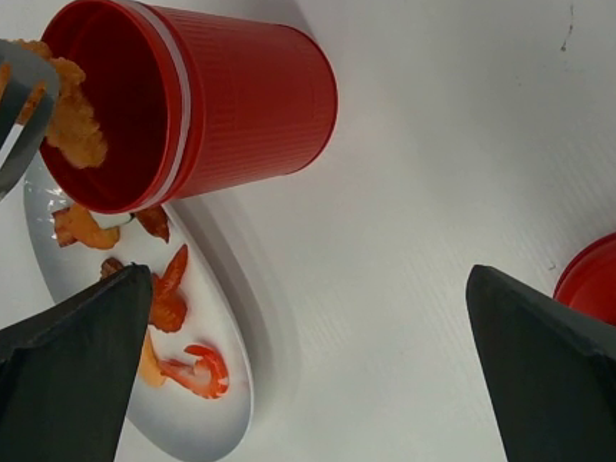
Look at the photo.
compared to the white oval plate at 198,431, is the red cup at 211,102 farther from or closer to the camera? closer
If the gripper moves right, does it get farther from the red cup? yep
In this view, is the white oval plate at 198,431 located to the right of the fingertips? nope
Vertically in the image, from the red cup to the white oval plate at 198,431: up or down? down
